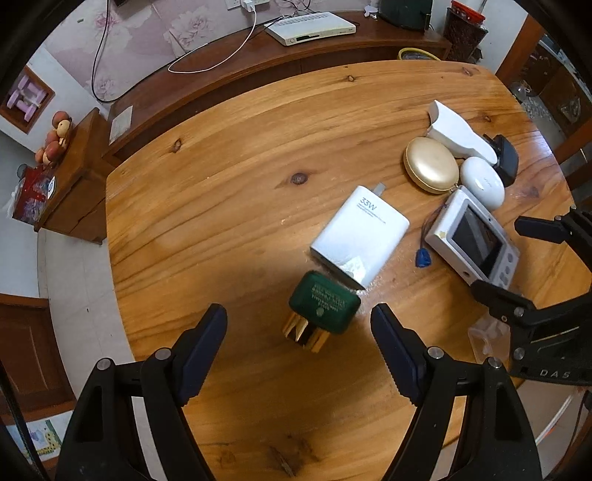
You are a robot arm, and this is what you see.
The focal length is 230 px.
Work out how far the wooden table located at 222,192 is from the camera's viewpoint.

Roughly 7.1 inches from the viewpoint.

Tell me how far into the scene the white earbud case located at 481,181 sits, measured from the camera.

5.7 inches, roughly.

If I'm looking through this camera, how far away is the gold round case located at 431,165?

Roughly 6.1 inches from the viewpoint.

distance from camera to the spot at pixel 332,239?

Close to 5.5 inches.

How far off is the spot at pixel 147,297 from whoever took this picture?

Its depth is about 6.7 inches.

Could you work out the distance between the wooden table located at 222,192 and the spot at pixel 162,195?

About 2.6 inches apart.

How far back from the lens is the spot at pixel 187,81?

It's 24.3 inches away.

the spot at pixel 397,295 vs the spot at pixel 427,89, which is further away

I think the spot at pixel 427,89.

